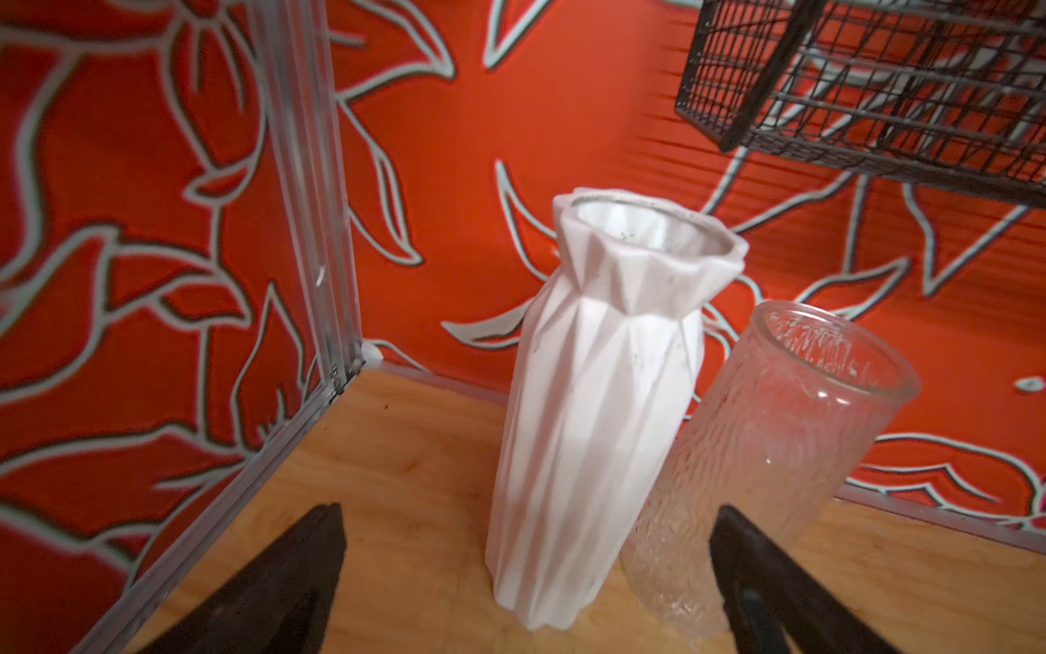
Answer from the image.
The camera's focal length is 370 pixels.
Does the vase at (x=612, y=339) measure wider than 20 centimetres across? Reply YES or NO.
NO.
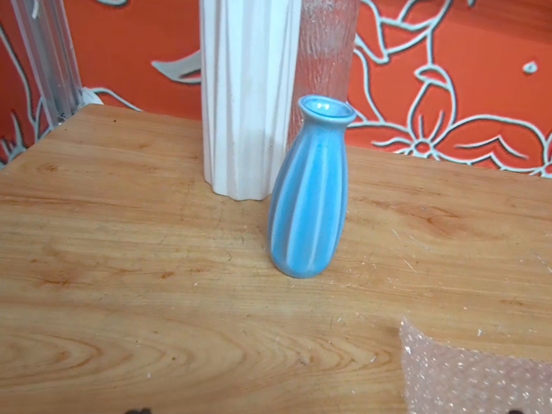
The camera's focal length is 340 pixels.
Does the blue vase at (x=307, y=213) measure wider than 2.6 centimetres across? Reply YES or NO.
YES.
